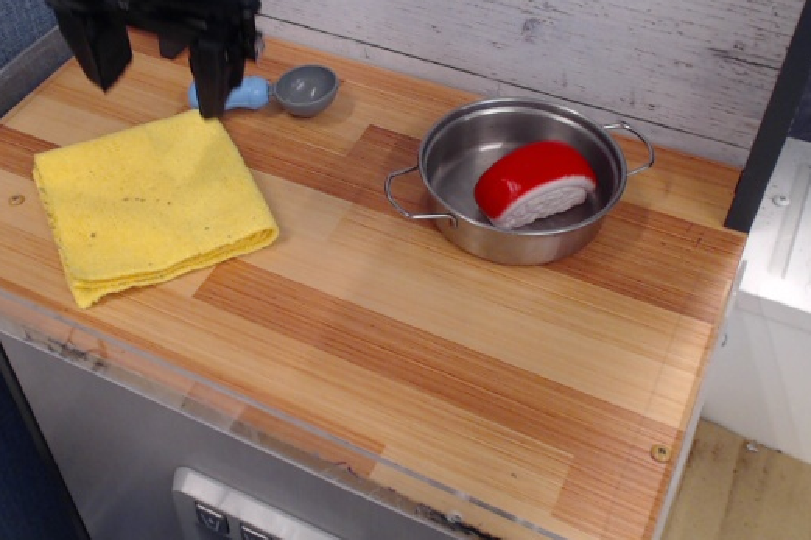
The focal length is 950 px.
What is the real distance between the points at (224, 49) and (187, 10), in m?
0.022
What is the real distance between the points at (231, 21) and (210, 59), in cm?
1.8
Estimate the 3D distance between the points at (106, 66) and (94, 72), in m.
0.007
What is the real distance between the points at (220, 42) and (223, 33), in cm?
0.4
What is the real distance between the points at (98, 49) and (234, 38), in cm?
7.1
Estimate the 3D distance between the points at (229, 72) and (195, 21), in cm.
2.6
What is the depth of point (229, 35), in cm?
39.3
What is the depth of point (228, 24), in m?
0.392
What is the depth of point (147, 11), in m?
0.406
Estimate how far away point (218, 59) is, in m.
0.393
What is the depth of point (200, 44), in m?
0.395
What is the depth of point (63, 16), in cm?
40.7
